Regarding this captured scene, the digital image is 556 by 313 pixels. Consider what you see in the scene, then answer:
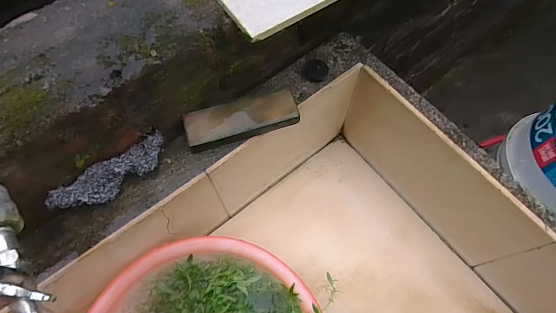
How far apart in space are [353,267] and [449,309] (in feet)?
0.53

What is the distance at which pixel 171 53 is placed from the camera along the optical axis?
15.32 inches

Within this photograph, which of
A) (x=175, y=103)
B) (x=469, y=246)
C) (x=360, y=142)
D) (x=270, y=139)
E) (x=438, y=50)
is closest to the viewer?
(x=175, y=103)

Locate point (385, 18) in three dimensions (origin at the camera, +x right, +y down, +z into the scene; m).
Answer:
(0.196, -0.252, 0.645)

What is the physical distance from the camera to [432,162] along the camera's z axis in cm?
53.3

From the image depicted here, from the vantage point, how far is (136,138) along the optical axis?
1.453ft

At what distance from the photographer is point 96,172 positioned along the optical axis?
1.356 feet

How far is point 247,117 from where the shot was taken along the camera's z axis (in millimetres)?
463

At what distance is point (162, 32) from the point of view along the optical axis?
1.312 ft

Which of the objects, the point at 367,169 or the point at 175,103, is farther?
the point at 367,169

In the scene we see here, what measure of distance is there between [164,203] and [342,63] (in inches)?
12.34

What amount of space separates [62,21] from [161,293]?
1.221 ft

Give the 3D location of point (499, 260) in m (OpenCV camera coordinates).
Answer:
(0.333, 0.156, 0.530)

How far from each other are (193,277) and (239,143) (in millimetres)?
205

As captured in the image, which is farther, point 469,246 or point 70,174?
point 469,246

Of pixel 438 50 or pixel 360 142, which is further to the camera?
pixel 438 50

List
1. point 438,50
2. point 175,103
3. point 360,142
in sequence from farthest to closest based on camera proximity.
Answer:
point 438,50
point 360,142
point 175,103

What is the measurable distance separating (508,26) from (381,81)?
1216 millimetres

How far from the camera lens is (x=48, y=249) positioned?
1.366 feet

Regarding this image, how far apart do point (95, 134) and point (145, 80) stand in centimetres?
8.5

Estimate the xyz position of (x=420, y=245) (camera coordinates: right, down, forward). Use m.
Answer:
(0.247, 0.154, 0.610)

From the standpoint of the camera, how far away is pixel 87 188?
41.1cm

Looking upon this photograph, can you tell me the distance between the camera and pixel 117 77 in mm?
373
